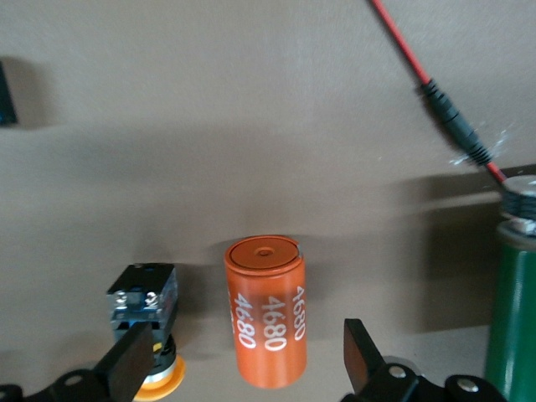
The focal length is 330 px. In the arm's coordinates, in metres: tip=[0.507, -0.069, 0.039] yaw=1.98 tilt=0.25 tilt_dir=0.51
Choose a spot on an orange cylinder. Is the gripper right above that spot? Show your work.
Orange cylinder: pixel (265, 265)
Spot straight below the gripper: (250, 313)
Error right in the picture: about 0.009 m
Error up in the picture: about 0.025 m
Picture right, in the arm's axes = (cos(yaw), sin(yaw)) = (cos(1.98), sin(1.98)) = (-0.398, 0.917)
Picture up, in the arm's axes = (-sin(yaw), cos(yaw)) = (-0.917, -0.398)
Move = error right * picture right + error up * picture up = 0.009 * (-0.398, 0.917) + 0.025 * (-0.917, -0.398) = (-0.027, -0.002) m
New position = tip + move = (0.507, -0.069) + (-0.027, -0.002) = (0.480, -0.071) m
Length of the move = sqrt((-0.027)^2 + (-0.002)^2) = 0.027 m
Lined up (within 0.02 m)? 0.027 >= 0.02, so no
